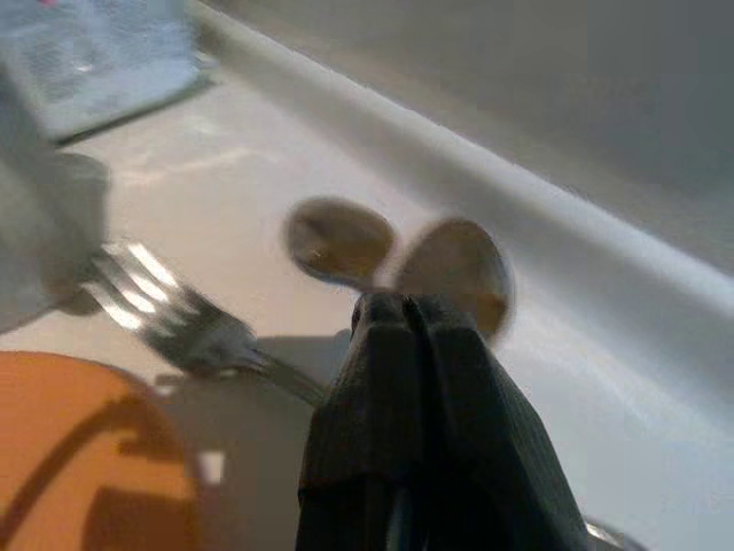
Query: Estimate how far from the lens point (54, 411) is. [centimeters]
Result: Approx. 13.3 cm.
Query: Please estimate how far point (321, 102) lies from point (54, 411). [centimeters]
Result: Approx. 16.9 cm.
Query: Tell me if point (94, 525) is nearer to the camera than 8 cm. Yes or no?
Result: No.
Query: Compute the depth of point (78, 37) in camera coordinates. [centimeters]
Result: Approx. 20.1 cm.
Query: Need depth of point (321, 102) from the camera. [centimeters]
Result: Approx. 22.7 cm.
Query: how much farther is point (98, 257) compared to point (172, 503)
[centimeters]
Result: Approx. 4.9 cm.
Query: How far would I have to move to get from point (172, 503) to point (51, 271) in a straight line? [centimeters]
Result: Approx. 8.1 cm.
